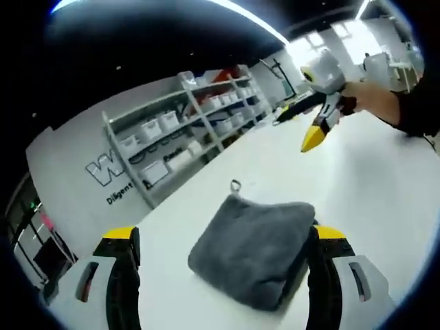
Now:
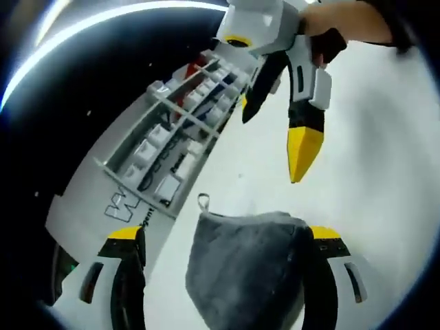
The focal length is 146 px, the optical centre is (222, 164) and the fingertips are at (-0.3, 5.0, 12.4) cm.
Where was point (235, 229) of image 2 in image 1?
[263, 210]
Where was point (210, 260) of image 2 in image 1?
[236, 231]
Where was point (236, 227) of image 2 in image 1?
[264, 209]
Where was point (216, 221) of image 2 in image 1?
[245, 202]
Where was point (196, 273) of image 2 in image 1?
[216, 241]
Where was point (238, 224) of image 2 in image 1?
[267, 206]
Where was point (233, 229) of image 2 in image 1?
[261, 210]
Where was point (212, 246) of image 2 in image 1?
[237, 221]
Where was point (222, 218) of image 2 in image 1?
[250, 201]
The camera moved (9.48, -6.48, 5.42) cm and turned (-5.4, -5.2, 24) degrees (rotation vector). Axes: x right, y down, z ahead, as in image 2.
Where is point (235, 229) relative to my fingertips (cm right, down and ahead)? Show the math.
Same point in image 1: (263, 210)
Lens distortion: small
Without the rotation = (263, 210) rotated by (5.4, 5.2, -24) degrees = (289, 173)
Disparity in y = 173 - 229 = -56 px
Pixels from centre = 173 - 164 = 9 px
Depth = (focal length * move down - pixels from centre * move ahead) / disparity = (146 * (-6.48) - 9 * 5.42) / (-56) = (-946.08 - 48.78) / (-56) = -994.86 / (-56) = 17.8 cm
Right of the camera ~ 1.7 cm
Down from the camera ~ 8.6 cm
Offset = (right, down, depth) - fingertips = (1.7, 8.6, 17.8) - (-0.3, 5.0, 12.4) = (2.0, 3.6, 5.4) cm
Is that point where the fingertips would close? no
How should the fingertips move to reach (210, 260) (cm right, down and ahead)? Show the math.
Same point in image 1: (236, 231)
Lens distortion: too large to triangulate
Depth by eye ~ 16.5 cm
Right of the camera ~ -1.6 cm
Down from the camera ~ 13.0 cm
Offset = (right, down, depth) - fingertips = (-1.6, 13.0, 16.5) - (-0.3, 5.0, 12.4) = (-1.3, 8.0, 4.1) cm
Is that point where the fingertips would close? no
